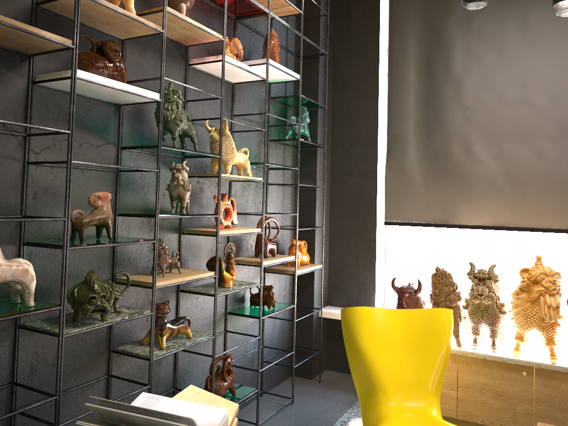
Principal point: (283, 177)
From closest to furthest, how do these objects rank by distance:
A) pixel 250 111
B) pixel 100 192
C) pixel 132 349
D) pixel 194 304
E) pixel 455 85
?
pixel 100 192 < pixel 132 349 < pixel 194 304 < pixel 250 111 < pixel 455 85

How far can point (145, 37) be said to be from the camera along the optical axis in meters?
2.64

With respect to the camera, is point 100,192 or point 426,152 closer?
point 100,192

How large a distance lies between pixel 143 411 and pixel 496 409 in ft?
8.05

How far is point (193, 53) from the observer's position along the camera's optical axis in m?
3.00

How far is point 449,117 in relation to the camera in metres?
3.94

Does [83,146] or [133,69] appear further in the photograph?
[133,69]

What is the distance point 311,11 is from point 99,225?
9.48 feet

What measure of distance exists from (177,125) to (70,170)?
2.40 ft

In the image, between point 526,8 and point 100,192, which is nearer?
point 100,192

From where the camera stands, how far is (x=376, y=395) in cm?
266

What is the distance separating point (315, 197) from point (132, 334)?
6.65ft

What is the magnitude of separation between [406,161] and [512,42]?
1211mm

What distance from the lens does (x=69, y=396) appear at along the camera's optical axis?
222cm

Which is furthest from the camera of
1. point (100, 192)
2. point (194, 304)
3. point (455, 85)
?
point (455, 85)

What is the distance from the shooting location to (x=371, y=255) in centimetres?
421

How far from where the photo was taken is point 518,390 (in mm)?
3086

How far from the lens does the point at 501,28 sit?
3823 millimetres

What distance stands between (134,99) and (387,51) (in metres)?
2.83

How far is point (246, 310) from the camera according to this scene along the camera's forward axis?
336cm

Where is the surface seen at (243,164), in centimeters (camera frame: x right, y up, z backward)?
(-26, 8, -312)

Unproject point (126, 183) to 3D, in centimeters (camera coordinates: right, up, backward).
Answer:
(-81, -3, -252)

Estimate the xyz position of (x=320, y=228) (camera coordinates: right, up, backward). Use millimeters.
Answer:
(319, -444, -4242)
